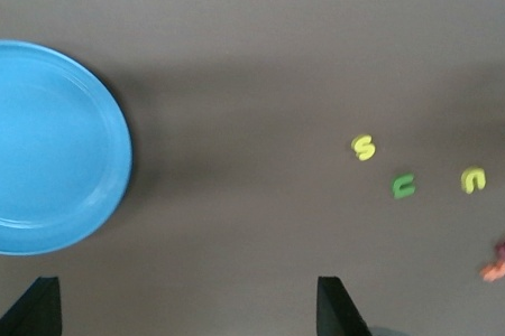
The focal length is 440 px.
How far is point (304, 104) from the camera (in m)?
0.431
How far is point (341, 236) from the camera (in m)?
0.479
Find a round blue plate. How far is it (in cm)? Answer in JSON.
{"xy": [8, 146], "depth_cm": 39.2}
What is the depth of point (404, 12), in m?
0.422
